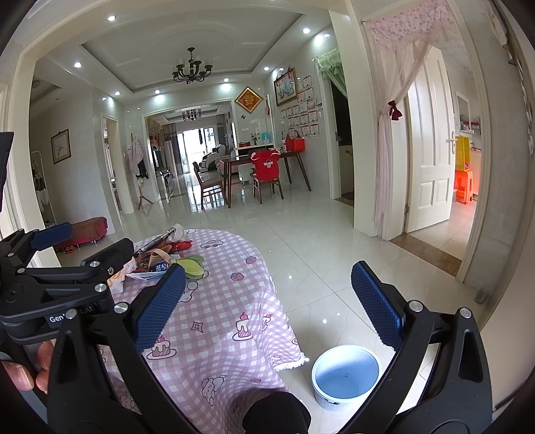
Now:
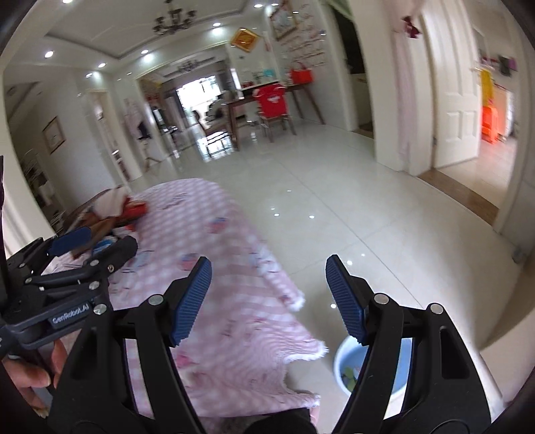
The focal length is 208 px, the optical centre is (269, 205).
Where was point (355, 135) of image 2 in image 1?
[337, 204]
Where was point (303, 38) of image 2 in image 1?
[301, 108]
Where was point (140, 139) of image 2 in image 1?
[138, 176]
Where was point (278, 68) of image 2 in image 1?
[274, 133]
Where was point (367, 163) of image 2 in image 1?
[345, 230]
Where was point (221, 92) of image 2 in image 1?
[217, 145]
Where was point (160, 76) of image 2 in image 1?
[164, 118]
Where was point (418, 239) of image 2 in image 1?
hidden
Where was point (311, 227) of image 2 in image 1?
[291, 282]
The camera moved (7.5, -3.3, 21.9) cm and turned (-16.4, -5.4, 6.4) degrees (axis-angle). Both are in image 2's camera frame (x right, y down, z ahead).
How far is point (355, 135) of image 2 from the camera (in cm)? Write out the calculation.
In image 1: (337, 204)
Lens distortion: too large to triangulate
Depth by eye ≈ 230.6 cm
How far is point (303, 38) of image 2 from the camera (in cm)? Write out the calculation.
In image 1: (301, 108)
Lens distortion: too large to triangulate
Depth by eye ≈ 224.9 cm
